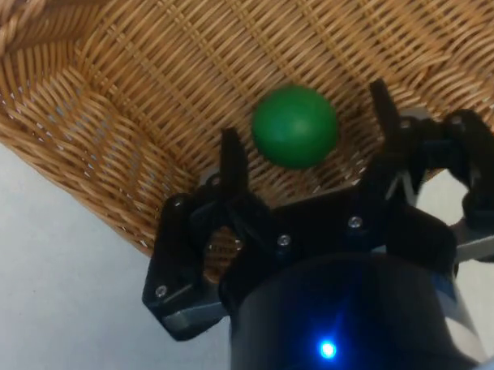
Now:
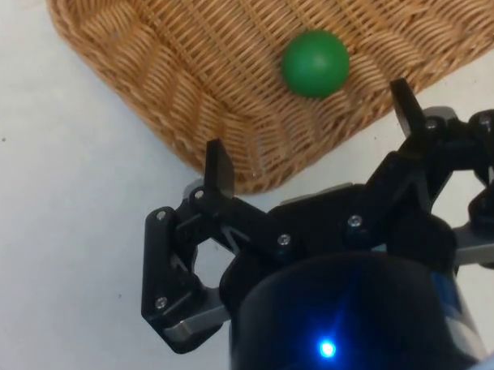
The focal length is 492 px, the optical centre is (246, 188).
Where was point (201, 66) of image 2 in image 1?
[171, 138]
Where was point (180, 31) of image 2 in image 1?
[142, 98]
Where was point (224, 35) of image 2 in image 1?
[196, 100]
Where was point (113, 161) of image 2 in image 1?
[74, 243]
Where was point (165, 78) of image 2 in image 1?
[125, 158]
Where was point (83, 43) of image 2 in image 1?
[12, 133]
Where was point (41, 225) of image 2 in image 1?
out of view
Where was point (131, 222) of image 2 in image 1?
[101, 309]
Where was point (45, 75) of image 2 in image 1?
out of view
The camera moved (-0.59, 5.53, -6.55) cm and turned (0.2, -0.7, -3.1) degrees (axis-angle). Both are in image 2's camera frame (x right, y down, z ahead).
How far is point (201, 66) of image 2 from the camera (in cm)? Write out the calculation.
Match in image 1: (171, 138)
Lens distortion: small
Without the rotation = (171, 138) rotated by (-0.2, 0.7, 3.1) degrees = (180, 136)
Shift in y = 136 − 66 = 70 px
Pixels from centre = 136 − 188 = -52 px
Depth = (focal length × move down − pixels from centre × move ahead) / shift = (492 × 5.53 − (-52) × (-6.55)) / 70 = (2720.76 − 340.6) / 70 = 2380.16 / 70 = 34.0 cm
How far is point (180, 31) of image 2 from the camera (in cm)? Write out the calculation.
Match in image 1: (142, 98)
Lens distortion: small
Without the rotation = (142, 98) rotated by (-0.2, 0.7, 3.1) degrees = (153, 95)
Shift in y = 95 − 31 = 64 px
Pixels from centre = 95 − 188 = -93 px
Depth = (focal length × move down − pixels from centre × move ahead) / shift = (492 × 5.53 − (-93) × (-6.55)) / 64 = (2720.76 − 609.15) / 64 = 2111.61 / 64 = 33.0 cm
